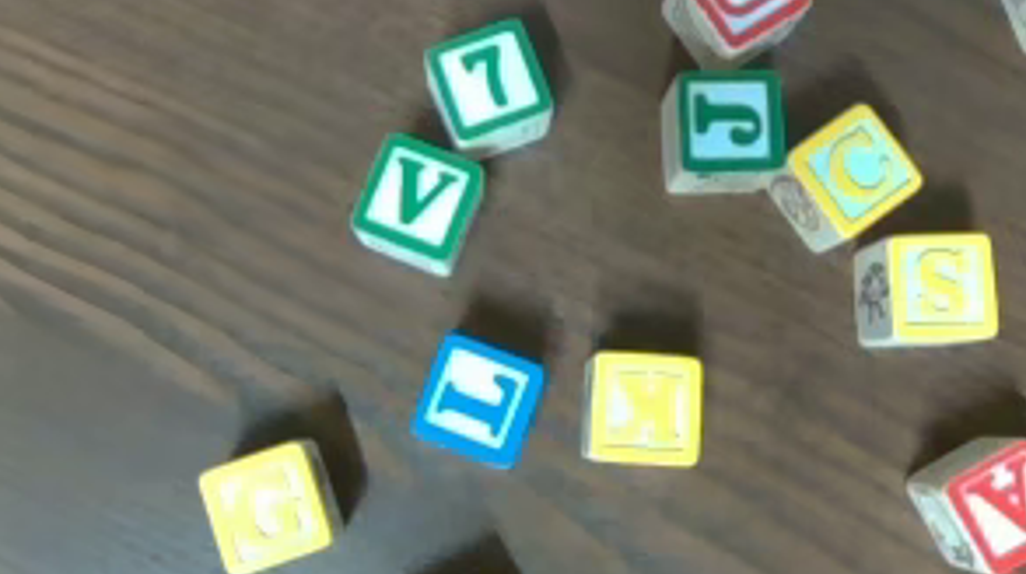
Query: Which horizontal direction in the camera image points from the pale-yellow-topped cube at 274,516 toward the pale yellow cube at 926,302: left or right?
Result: right
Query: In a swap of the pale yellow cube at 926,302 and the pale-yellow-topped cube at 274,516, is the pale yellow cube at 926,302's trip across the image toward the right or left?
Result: left
